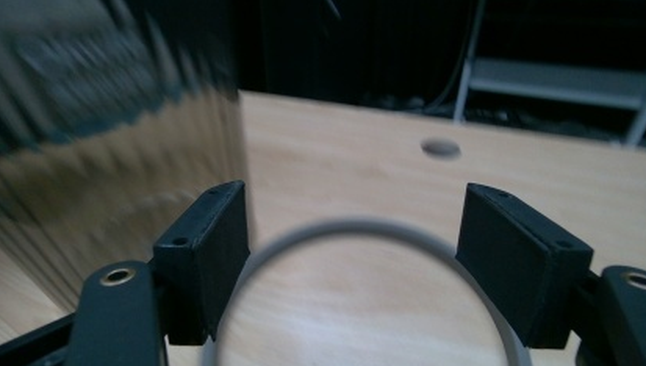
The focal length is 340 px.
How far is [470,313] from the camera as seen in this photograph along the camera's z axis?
244mm

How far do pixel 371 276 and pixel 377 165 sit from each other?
6.75 inches

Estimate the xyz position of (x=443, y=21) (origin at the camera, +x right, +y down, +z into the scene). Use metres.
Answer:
(0.637, -0.856, 1.778)

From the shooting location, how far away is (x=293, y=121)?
1.750 ft

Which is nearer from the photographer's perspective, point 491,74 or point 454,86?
point 491,74

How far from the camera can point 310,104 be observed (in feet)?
1.927

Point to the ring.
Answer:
(362, 229)

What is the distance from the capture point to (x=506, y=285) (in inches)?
3.16

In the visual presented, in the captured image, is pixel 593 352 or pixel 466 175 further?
pixel 466 175

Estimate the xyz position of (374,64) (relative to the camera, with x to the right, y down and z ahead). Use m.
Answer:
(0.319, -0.728, 2.087)

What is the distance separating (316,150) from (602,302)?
1.315 ft

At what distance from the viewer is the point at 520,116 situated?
1893 mm

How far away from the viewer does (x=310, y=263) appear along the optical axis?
0.954 ft

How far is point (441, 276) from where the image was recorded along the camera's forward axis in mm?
272

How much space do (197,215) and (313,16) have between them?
5.041 ft

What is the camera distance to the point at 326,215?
34.3cm

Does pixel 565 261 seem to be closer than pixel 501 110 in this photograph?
Yes

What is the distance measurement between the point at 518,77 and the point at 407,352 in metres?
1.725
